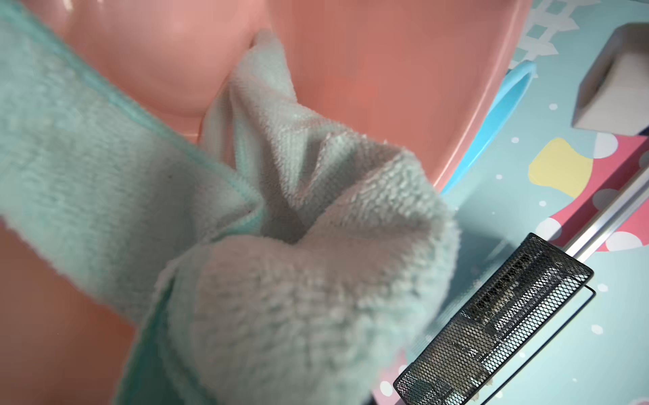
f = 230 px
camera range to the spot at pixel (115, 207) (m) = 0.070
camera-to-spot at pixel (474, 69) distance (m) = 0.105
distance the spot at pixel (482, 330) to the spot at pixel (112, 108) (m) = 0.542
